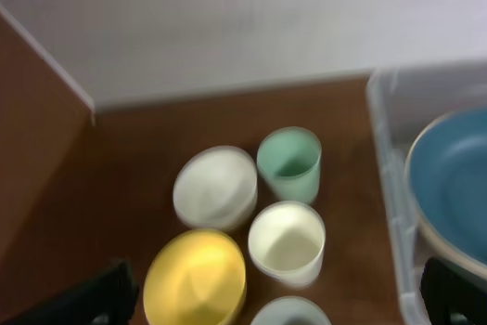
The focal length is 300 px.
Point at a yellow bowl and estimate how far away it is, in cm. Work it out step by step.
Position in the image: (195, 281)
Opposite edges: (146, 281), (245, 281)
Apparent size = 245 - 146 = 99 px
True size ≈ 11.7 cm
Depth = focal length × true size / apparent size = 300 × 11.7 / 99 = 35.5 cm
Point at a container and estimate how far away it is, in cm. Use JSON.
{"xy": [414, 94], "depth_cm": 48.8}
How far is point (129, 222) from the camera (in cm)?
47.3
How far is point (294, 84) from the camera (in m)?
0.585
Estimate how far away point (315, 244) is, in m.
0.358
